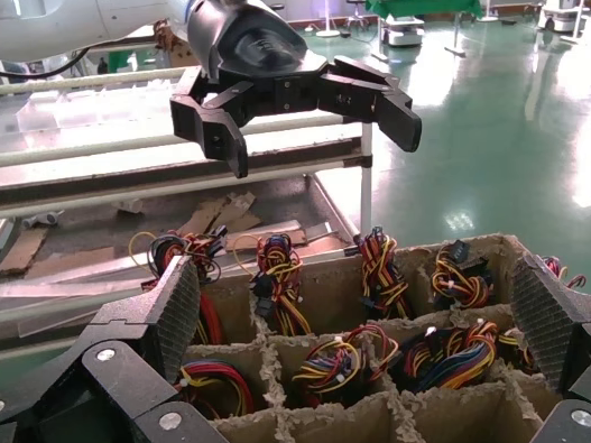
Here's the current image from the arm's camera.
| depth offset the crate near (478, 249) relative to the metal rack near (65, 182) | -21.3 inches |
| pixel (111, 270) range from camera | 54.0 inches |
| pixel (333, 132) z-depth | 45.6 inches |
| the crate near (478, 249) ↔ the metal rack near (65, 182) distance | 34.6 inches |
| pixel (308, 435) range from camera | 14.5 inches |
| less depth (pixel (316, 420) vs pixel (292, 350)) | pixel (316, 420) |
